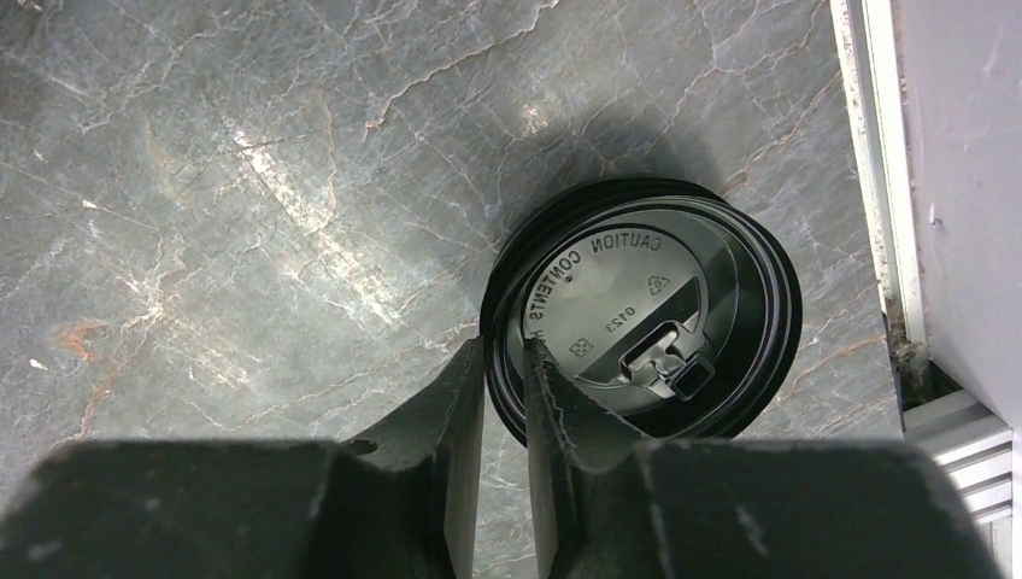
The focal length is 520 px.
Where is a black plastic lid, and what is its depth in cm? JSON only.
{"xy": [644, 278], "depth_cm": 15.2}
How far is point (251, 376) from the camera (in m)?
0.195
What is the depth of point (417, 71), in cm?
14.3
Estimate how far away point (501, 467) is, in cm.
23.7
